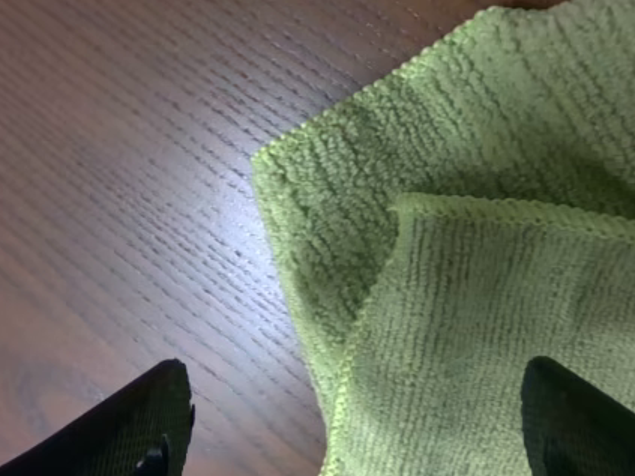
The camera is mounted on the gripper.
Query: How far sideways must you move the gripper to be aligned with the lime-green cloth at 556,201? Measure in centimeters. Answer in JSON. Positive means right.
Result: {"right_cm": 4.8}
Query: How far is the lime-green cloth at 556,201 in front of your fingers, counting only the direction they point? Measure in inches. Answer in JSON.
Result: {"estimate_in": 1.3}
